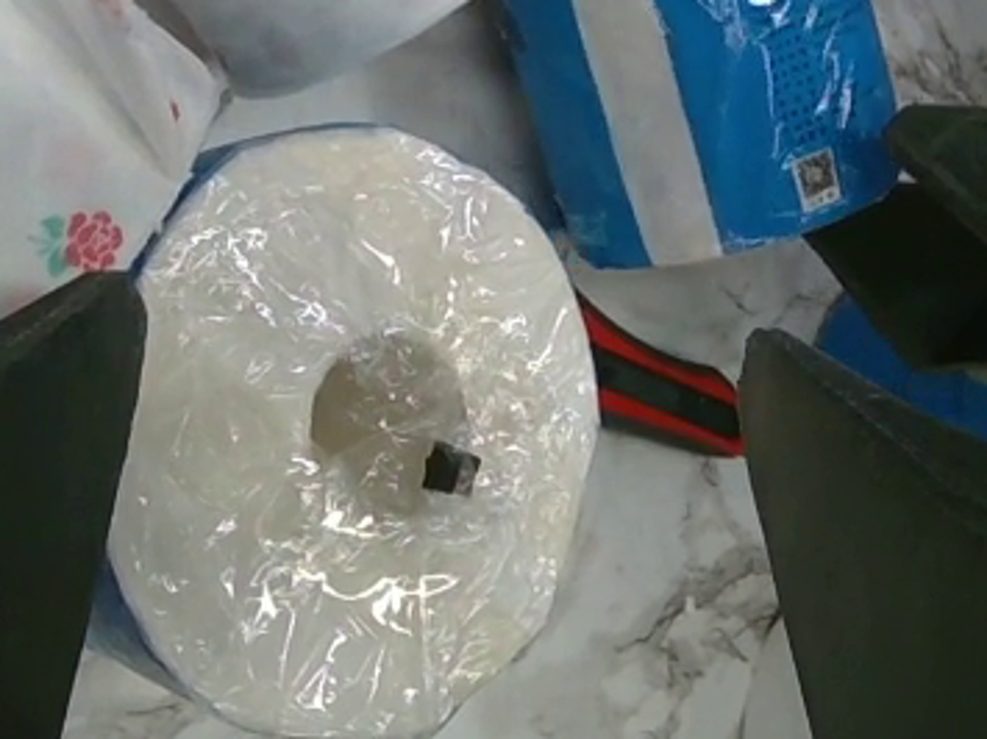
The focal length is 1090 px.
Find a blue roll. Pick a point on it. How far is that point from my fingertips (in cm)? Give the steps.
Where the fingertips would meet: at (427, 356), depth ≈ 14.9 cm
Blue roll: at (693, 31), depth ≈ 28.7 cm
Ahead = object depth - fingertip depth = 28.7 - 14.9 = 13.8 cm
Right of the fingertips ≈ 6.4 cm
Down from the fingertips ≈ -6.8 cm
Distance = √(ahead² + right² + down²) = √(13.8² + 6.4² + (-6.8)²) = 16.7 cm
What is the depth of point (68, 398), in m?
0.124
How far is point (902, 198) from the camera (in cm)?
36.4
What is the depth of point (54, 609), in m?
0.119
